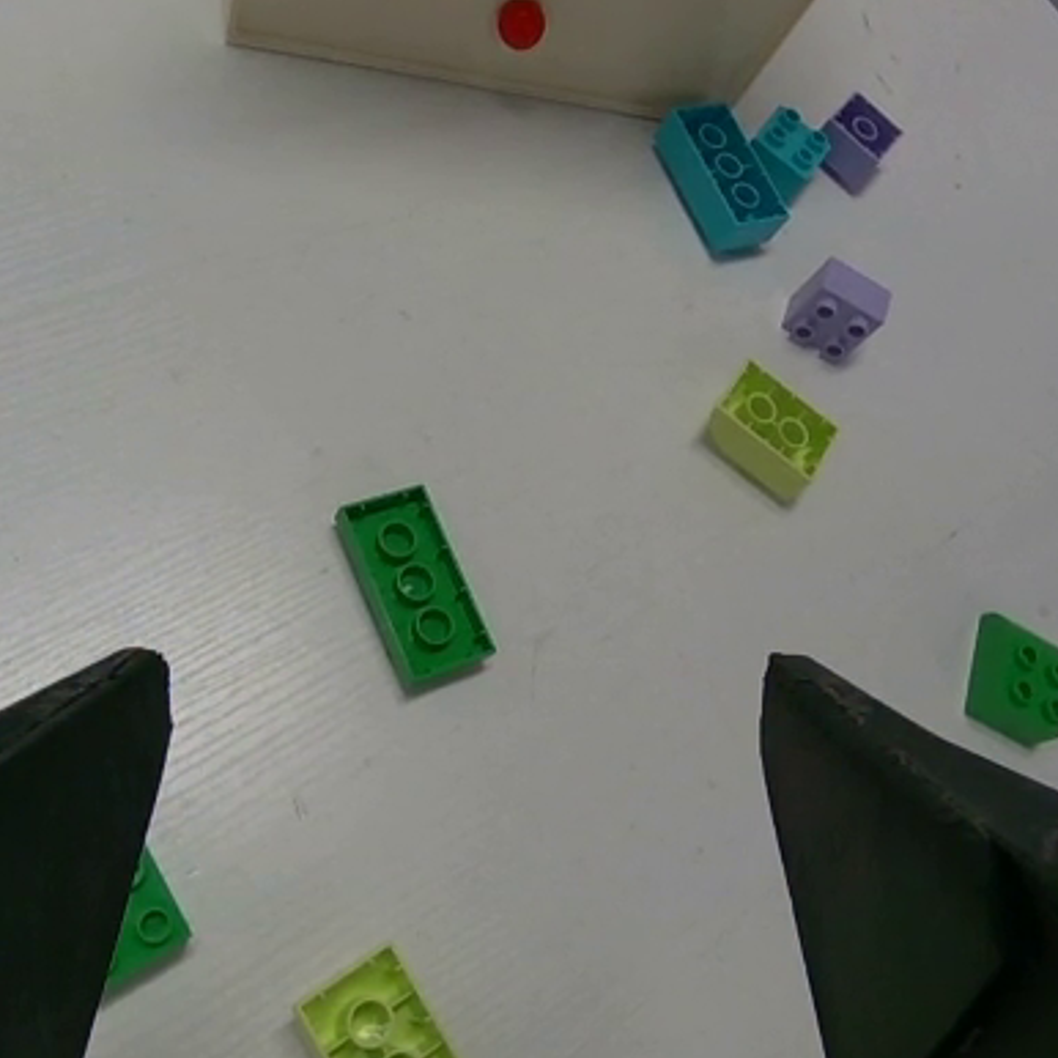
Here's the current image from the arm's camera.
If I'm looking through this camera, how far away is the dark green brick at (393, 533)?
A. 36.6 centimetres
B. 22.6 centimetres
A.
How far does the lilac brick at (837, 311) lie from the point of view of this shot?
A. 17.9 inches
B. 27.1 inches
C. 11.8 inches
A.
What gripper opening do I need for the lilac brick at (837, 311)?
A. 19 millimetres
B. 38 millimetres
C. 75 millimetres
B.
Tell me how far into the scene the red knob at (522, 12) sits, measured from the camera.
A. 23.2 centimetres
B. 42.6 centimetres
B.
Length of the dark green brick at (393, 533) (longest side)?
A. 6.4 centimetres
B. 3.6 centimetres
A.
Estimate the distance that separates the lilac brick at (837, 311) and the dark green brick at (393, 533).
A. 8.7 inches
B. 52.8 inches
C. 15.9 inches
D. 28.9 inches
A.
